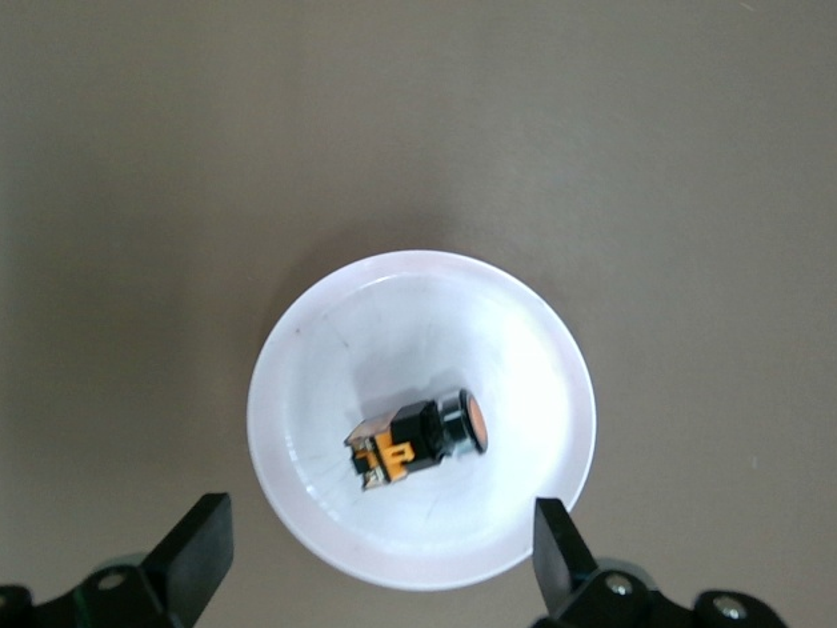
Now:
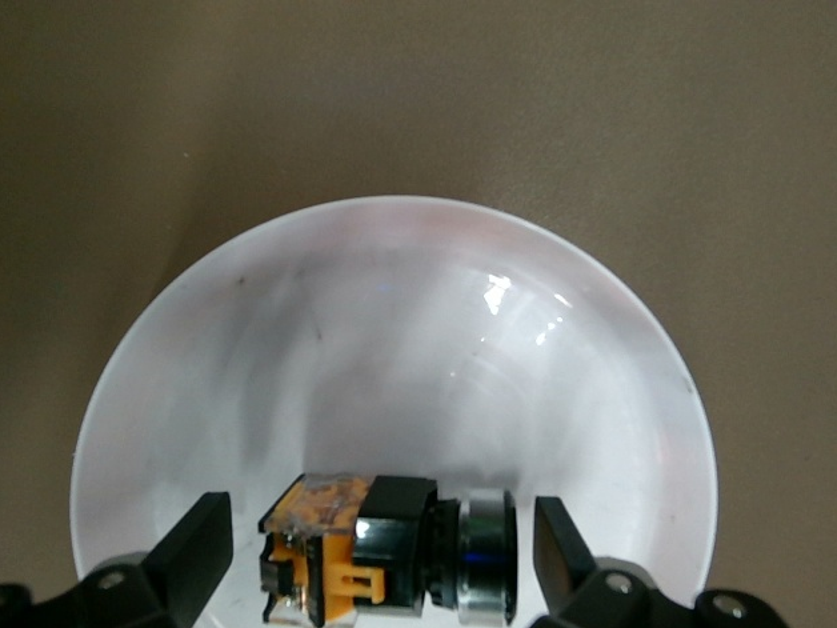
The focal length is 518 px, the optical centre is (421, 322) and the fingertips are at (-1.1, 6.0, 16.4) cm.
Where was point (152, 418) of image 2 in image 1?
[278, 415]
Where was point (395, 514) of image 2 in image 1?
[407, 417]
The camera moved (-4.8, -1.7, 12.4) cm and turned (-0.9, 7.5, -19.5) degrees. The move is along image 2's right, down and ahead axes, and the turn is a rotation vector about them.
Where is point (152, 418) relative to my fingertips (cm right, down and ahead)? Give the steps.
Match in image 1: (278, 415)
Lens distortion: small
With the camera's turn undone = (278, 415) rotated by (0.9, -7.5, 19.5) degrees = (180, 344)
Shift in y = 344 - 418 = -74 px
Pixels from centre = 344 - 322 = 22 px
Depth = (focal length * move down - pixels from centre * move ahead) / shift = (518 * (-1.7) - 22 * 12.4) / (-74) = (-880.6 - 272.8) / (-74) = -1153.4 / (-74) = 15.6 cm
Right of the camera = (x - centre x) * depth / focal length = (152 - 421) * 15.6 / 518 = -8.1 cm
Down from the camera = (y - centre y) * depth / focal length = (418 - 322) * 15.6 / 518 = 2.9 cm
Offset = (right, down, depth) - fingertips = (-8.1, 2.9, 15.6) - (-1.1, 6.0, 16.4) = (-7.0, -3.1, -0.8) cm
Between the fingers? no
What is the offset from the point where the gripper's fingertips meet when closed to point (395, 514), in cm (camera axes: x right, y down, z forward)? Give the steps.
Match in image 1: (407, 417)
Lens distortion: small
With the camera's turn undone = (407, 417) rotated by (0.9, -7.5, 19.5) degrees = (310, 388)
Shift in y = 388 - 514 = -126 px
Pixels from centre = 388 - 322 = 66 px
Depth = (focal length * move down - pixels from centre * move ahead) / shift = (518 * (-1.7) - 66 * 12.4) / (-126) = (-880.6 - 818.4) / (-126) = -1699 / (-126) = 13.5 cm
Right of the camera = (x - centre x) * depth / focal length = (395 - 421) * 13.5 / 518 = -0.7 cm
Down from the camera = (y - centre y) * depth / focal length = (514 - 322) * 13.5 / 518 = 5.0 cm
Offset = (right, down, depth) - fingertips = (-0.7, 5.0, 13.5) - (-1.1, 6.0, 16.4) = (0.4, -1.0, -2.9) cm
Between the fingers? maybe
